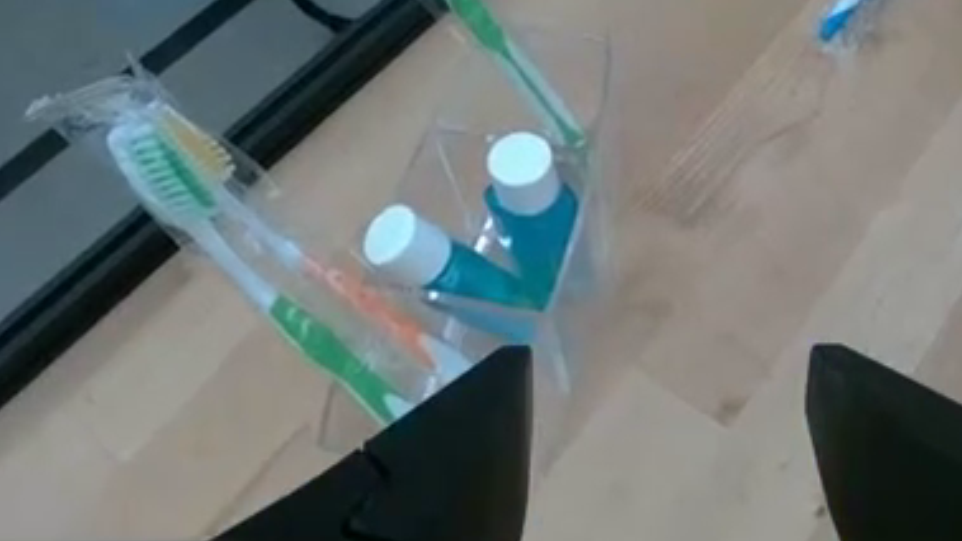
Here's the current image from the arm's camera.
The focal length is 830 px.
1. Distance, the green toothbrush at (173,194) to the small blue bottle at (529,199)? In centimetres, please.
The distance of the green toothbrush at (173,194) from the small blue bottle at (529,199) is about 11.8 centimetres.
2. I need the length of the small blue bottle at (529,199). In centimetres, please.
End to end, the small blue bottle at (529,199) spans about 5.2 centimetres.
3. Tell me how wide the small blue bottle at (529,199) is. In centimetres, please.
Side to side, the width of the small blue bottle at (529,199) is about 2.8 centimetres.
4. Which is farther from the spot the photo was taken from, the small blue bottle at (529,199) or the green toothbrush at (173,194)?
Out of the small blue bottle at (529,199) and the green toothbrush at (173,194), the one further from the camera is the small blue bottle.
